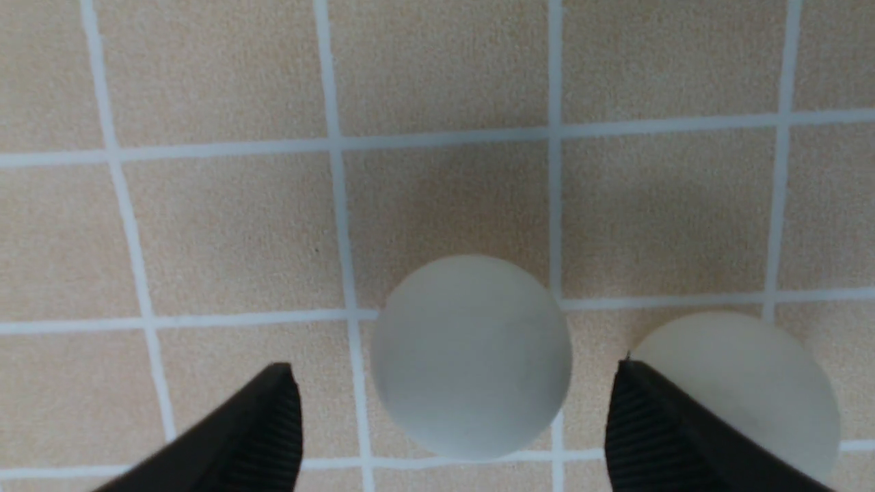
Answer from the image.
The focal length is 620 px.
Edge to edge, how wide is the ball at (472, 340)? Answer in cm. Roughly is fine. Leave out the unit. 4
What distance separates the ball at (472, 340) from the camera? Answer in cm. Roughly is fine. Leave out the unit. 11
